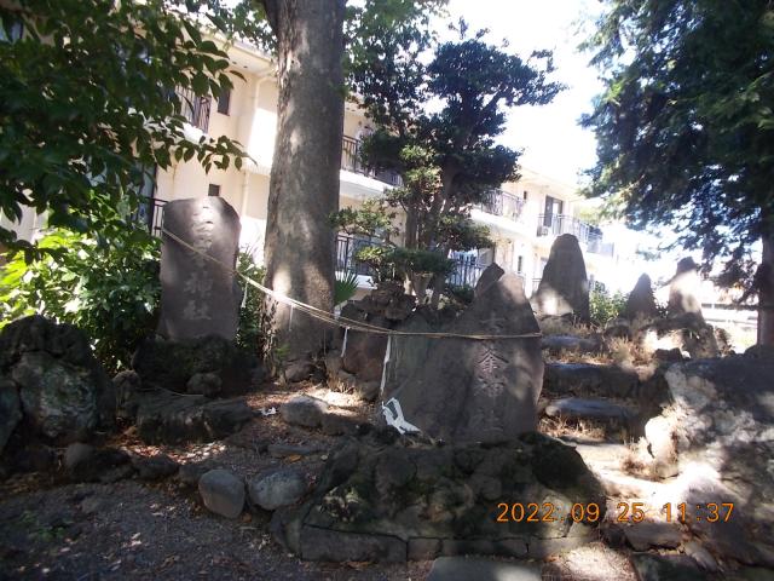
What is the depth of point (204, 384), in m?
5.285
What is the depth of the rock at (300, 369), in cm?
639.5
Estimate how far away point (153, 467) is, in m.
3.951
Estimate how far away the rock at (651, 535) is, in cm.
309.6
